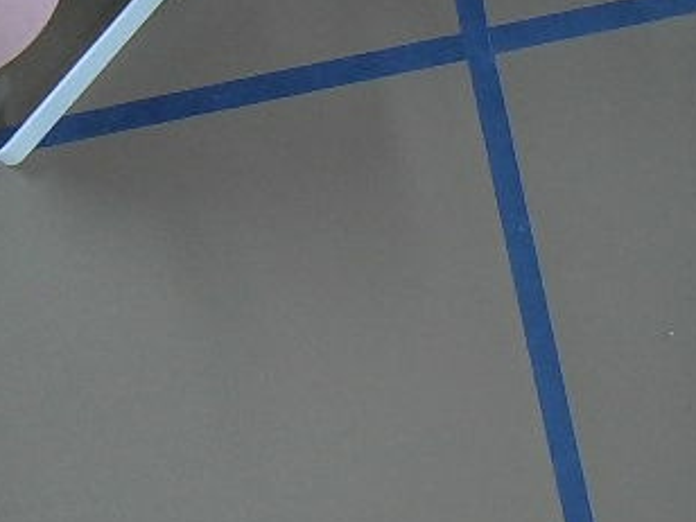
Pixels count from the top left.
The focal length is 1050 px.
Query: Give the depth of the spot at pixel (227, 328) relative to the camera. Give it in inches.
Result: Around 14.7 inches
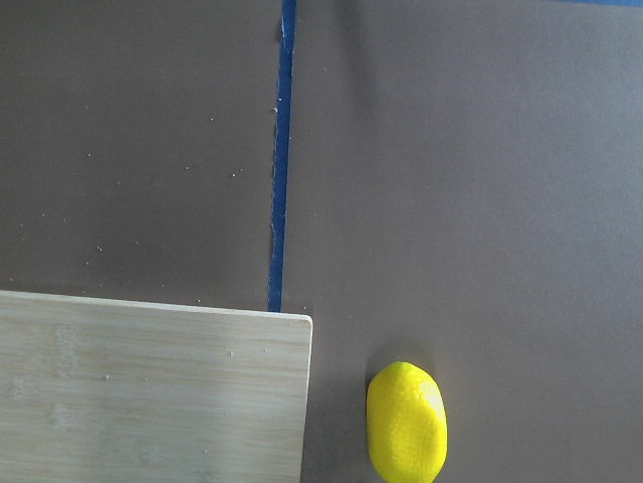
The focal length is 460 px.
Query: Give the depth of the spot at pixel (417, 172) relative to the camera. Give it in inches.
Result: Around 13.5 inches
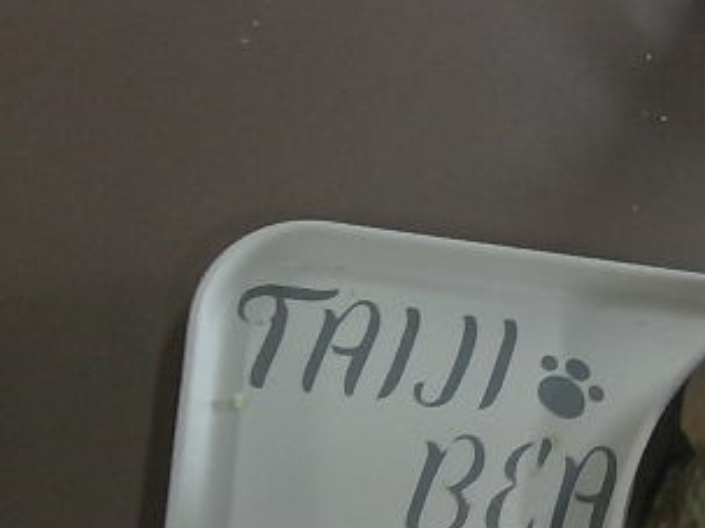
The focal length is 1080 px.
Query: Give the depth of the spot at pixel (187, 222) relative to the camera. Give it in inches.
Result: Around 12.3 inches
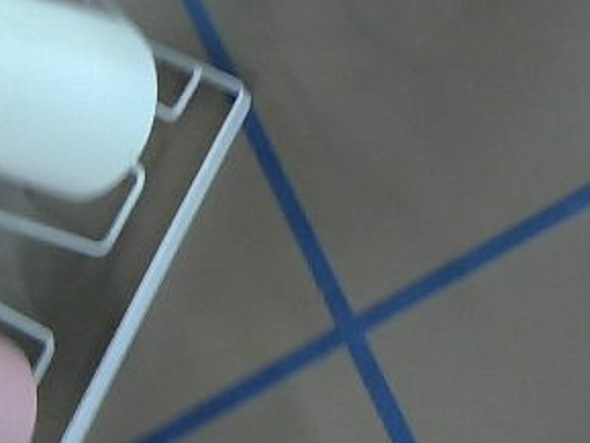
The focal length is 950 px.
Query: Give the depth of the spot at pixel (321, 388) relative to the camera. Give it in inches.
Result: Around 17.4 inches
